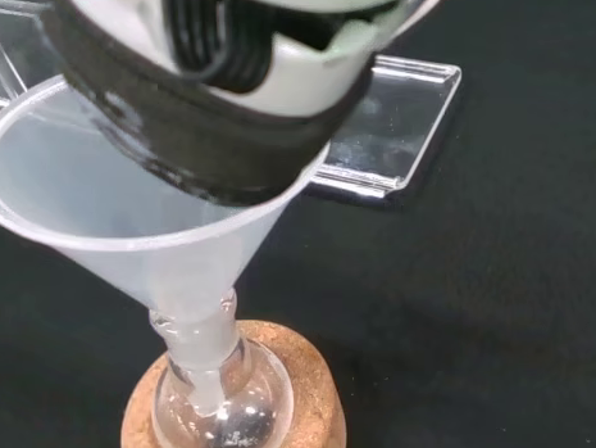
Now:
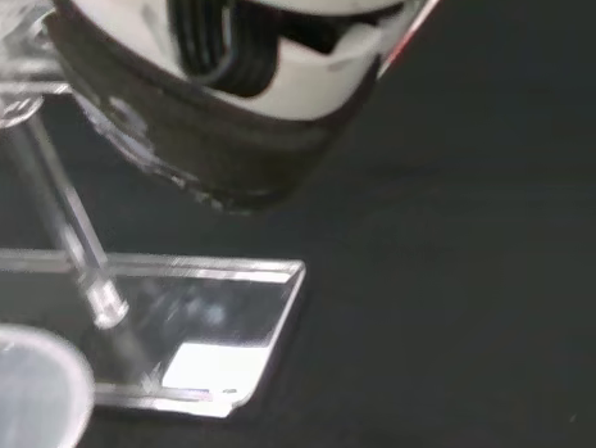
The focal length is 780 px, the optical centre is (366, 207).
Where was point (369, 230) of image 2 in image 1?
[531, 42]
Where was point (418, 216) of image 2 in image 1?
[585, 33]
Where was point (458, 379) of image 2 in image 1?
out of view
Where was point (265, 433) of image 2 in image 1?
[419, 219]
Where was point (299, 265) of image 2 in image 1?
[456, 70]
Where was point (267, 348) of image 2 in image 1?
[423, 145]
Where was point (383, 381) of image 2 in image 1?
[540, 188]
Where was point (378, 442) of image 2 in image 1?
[532, 241]
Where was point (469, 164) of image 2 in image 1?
out of view
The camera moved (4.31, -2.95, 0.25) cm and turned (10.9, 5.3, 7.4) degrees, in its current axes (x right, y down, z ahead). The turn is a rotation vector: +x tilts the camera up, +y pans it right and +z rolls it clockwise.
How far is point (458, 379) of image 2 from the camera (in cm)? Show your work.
Same point in image 1: out of view, so can't triangulate
Depth by eye ~ 37.3 cm
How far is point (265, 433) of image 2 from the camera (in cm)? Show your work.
Same point in image 1: (419, 219)
Lens distortion: small
Corrected for the turn = (419, 219) rotated by (-10.9, -5.3, -7.4) degrees = (358, 367)
Disparity in x = 358 - 265 = 93 px
Pixels from centre = 358 - 366 = -8 px
Depth = (focal length * move right - pixels from centre * move ahead) / disparity = (780 * 4.31 - (-8) * 0.25) / 93 = (3361.8 - (-2)) / 93 = 3363.8 / 93 = 36.2 cm
